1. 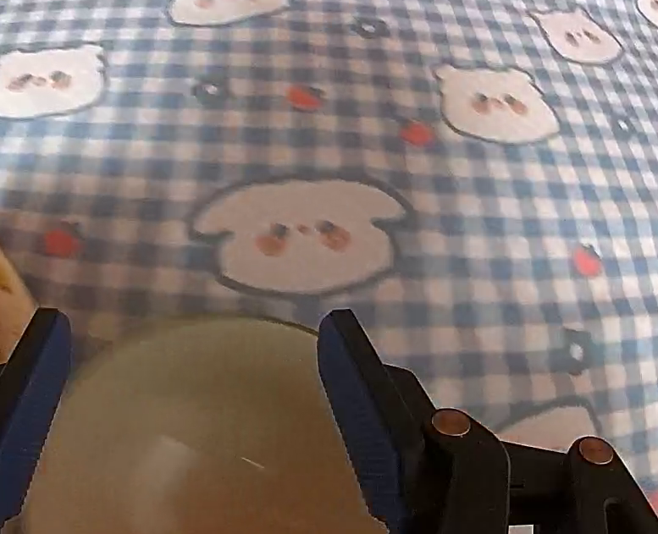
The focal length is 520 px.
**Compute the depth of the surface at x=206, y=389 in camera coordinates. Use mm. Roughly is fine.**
164mm

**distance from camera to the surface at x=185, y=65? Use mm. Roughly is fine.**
337mm

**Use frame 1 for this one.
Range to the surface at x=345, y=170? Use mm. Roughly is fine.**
314mm

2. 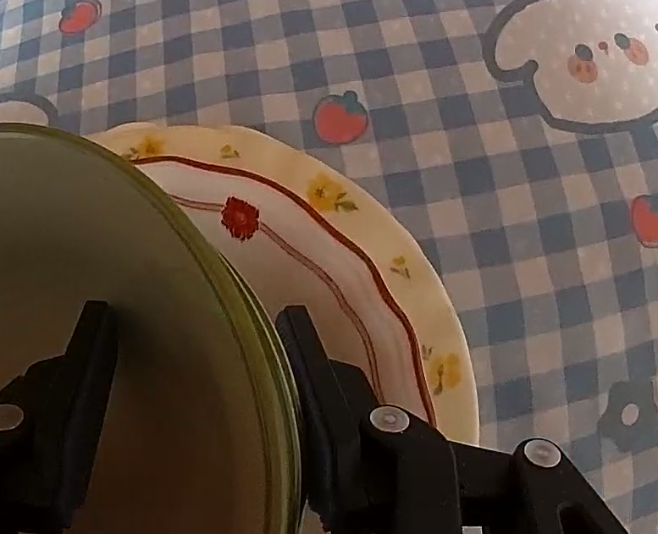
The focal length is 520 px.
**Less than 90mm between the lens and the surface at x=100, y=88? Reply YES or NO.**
NO

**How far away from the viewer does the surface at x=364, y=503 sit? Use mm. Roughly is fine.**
75mm

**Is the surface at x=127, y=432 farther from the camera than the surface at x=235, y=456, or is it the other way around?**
the surface at x=127, y=432

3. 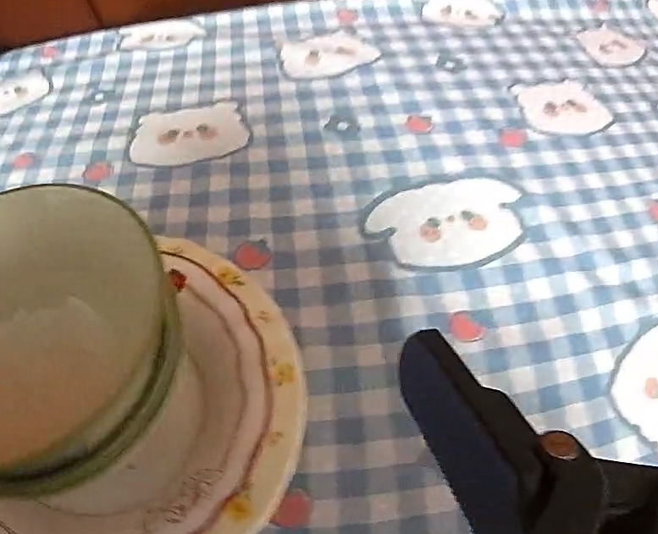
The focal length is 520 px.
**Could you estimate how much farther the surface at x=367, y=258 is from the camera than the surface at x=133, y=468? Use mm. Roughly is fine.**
156mm

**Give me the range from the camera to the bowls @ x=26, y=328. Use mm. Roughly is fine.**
179mm

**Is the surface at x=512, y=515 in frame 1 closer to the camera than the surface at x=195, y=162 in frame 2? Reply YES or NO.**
YES

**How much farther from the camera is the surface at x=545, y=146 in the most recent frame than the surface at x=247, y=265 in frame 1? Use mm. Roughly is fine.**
121mm

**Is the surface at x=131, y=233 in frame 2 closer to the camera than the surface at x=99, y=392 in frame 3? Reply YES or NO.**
YES

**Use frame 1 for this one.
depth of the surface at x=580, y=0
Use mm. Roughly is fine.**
455mm

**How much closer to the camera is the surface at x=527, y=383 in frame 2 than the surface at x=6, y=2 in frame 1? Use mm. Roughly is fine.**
165mm

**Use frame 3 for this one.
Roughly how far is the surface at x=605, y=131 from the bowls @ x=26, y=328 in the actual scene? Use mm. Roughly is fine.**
457mm

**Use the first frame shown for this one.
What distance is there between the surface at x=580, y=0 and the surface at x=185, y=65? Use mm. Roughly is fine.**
416mm

